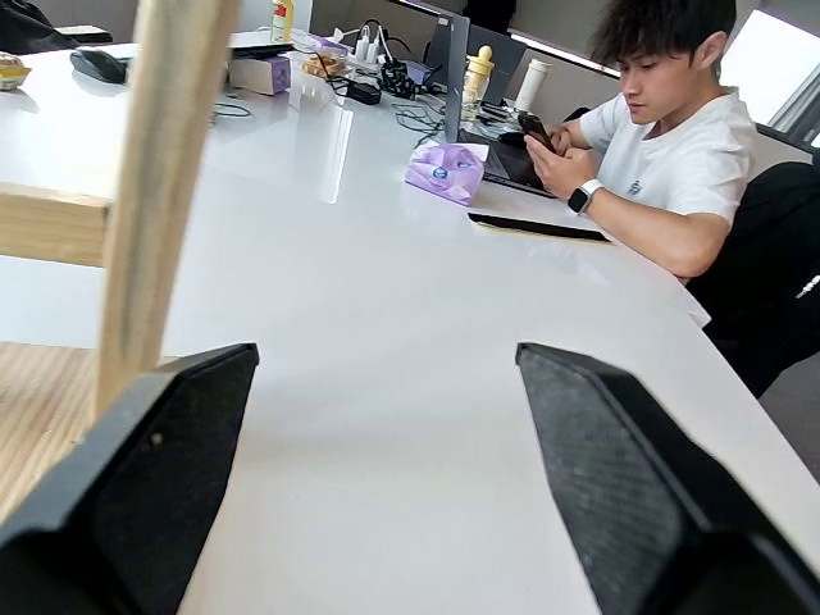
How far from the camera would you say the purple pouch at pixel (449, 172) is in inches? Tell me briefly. 23.3 inches.
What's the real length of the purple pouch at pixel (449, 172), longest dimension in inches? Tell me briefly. About 4.2 inches, I think.
